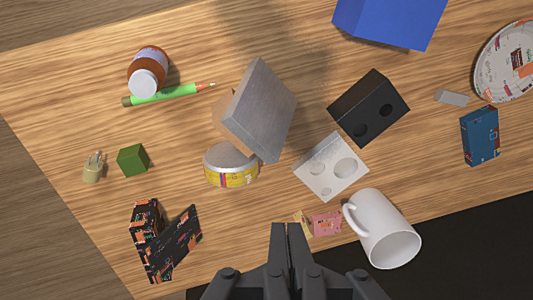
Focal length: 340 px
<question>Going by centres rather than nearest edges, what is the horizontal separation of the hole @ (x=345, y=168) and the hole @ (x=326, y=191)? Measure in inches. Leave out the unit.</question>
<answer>2.2</answer>
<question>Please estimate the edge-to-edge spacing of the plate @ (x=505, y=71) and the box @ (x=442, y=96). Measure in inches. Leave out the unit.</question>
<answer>0.4</answer>
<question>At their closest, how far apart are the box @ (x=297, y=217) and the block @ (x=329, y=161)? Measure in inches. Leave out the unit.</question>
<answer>1.8</answer>
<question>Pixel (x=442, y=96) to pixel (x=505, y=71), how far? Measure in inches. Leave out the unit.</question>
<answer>4.6</answer>
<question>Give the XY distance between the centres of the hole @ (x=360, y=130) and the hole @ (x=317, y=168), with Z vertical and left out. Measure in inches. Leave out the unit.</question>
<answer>3.9</answer>
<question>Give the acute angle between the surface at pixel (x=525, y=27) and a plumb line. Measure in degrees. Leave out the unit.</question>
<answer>64</answer>
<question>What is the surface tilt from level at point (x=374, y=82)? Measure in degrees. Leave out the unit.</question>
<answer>90</answer>
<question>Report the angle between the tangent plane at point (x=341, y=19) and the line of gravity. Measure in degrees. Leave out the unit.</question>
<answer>0</answer>
